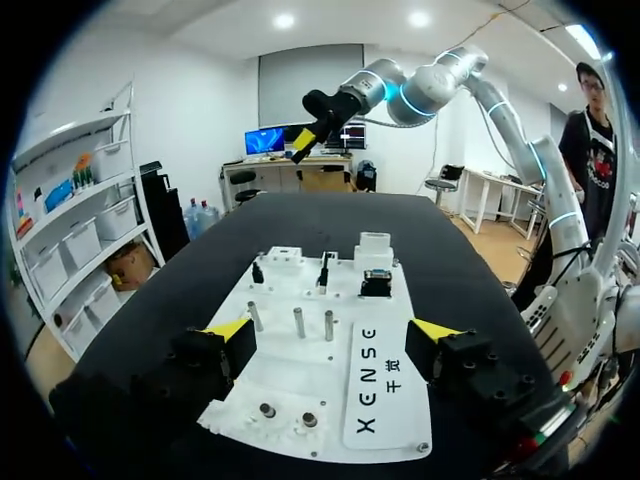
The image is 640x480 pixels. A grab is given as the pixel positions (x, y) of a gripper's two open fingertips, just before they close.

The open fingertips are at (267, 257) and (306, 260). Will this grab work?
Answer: Yes

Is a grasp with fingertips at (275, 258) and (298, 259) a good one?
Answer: No

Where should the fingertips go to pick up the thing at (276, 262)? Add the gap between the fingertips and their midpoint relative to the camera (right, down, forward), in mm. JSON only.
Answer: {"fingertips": [[263, 262], [306, 258]], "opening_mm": 74, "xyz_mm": [-76, 28, 352]}

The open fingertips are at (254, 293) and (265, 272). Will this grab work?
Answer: Yes

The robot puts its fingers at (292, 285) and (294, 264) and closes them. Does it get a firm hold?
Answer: No

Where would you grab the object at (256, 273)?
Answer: [[247, 284], [271, 280]]

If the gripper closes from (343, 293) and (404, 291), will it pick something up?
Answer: Yes

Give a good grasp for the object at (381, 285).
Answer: [[348, 293], [399, 292]]

